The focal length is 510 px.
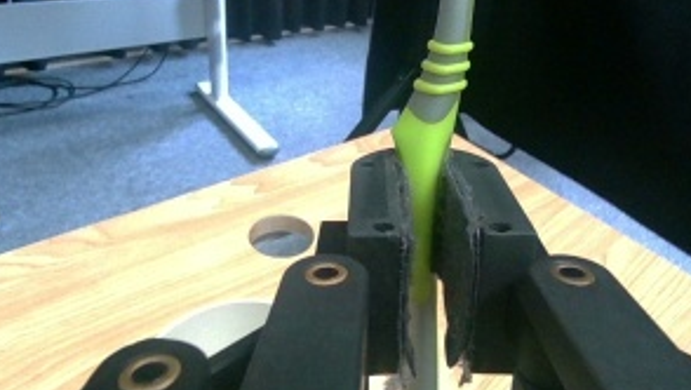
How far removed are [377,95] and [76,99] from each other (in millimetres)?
1013

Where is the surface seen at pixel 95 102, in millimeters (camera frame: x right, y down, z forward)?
(-843, -315, 1752)

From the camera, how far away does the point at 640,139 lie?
1110 millimetres

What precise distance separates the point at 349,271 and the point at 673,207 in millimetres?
1266

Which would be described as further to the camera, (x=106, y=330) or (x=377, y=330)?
(x=106, y=330)

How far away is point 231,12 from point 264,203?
204.3 centimetres

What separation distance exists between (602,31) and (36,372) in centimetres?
120.1

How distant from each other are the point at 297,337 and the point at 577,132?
130.6 centimetres

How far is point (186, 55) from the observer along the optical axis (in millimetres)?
2144

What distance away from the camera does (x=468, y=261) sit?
0.264 feet

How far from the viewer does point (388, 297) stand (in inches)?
3.21

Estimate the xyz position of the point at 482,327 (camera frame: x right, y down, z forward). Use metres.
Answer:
(0.022, 0.021, 0.082)

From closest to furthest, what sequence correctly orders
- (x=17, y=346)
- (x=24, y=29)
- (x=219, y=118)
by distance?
(x=17, y=346) < (x=24, y=29) < (x=219, y=118)

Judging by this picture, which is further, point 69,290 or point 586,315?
point 69,290

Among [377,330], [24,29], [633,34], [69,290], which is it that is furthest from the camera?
[24,29]

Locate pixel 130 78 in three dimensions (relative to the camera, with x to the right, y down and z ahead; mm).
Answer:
(-796, -433, 1919)

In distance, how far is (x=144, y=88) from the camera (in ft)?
6.14

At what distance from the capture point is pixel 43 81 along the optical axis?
1784 millimetres

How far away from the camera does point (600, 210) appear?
4.702ft

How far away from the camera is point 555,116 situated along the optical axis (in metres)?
1.25

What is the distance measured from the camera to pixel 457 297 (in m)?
0.09

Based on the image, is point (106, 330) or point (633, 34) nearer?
point (106, 330)

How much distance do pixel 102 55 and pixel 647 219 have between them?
78.47 inches
